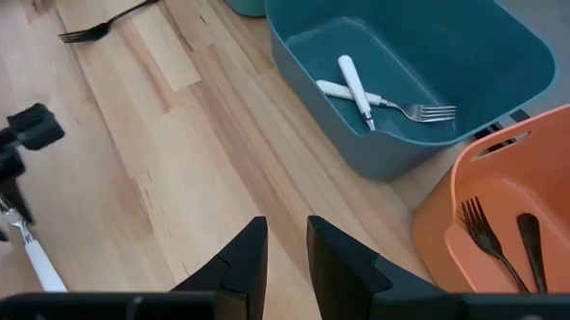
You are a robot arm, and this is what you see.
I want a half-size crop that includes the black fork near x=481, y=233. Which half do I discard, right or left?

left

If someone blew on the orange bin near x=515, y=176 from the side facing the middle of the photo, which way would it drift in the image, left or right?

right

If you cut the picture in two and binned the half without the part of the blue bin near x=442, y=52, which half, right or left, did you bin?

left

